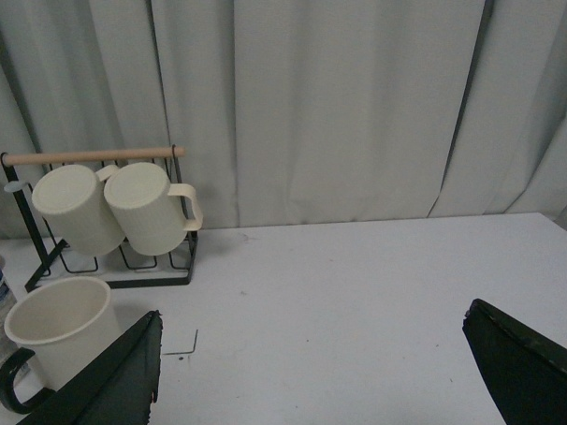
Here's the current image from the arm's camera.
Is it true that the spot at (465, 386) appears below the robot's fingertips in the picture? yes
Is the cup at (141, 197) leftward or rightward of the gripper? left
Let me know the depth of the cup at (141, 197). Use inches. 16.6
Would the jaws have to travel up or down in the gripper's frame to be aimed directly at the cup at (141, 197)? down
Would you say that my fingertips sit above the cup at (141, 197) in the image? no
